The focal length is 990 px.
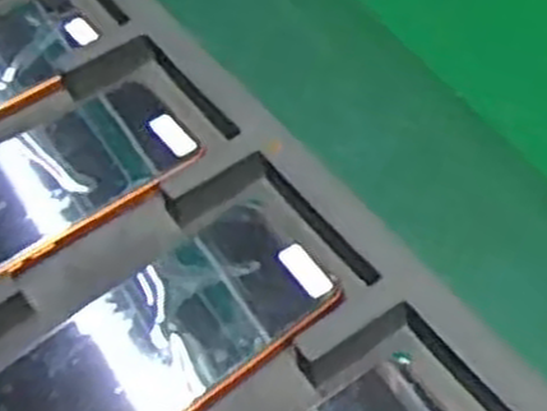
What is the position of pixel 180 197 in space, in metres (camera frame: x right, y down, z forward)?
(-0.046, -0.004, 0.501)

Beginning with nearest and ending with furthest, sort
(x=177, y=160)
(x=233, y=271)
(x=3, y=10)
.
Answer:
(x=233, y=271) → (x=177, y=160) → (x=3, y=10)

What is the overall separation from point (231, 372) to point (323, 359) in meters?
0.04

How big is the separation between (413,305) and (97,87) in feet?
0.80

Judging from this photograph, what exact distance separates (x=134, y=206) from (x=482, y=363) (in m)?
0.20

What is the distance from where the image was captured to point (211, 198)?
501 mm

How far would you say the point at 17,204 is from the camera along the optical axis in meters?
0.51

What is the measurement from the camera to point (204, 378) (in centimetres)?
43.5

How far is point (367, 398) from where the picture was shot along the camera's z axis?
16.32 inches

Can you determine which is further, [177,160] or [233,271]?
[177,160]

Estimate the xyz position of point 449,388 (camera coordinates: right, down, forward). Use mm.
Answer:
(74, 77, 415)

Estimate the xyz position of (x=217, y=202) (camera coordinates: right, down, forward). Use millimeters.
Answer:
(-28, -2, 500)

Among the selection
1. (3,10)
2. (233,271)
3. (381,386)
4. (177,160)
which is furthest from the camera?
(3,10)

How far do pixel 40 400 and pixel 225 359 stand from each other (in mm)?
81

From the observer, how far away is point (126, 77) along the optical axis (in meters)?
0.57

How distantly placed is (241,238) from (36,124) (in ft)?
0.52

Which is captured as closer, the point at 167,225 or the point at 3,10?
the point at 167,225

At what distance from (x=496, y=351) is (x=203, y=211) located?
0.17 meters

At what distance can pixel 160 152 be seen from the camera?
20.83 inches

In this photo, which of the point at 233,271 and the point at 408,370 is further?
the point at 233,271

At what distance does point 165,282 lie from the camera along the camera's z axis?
1.535 ft

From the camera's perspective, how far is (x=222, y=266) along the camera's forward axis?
0.47m

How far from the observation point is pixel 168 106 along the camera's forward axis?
540 mm
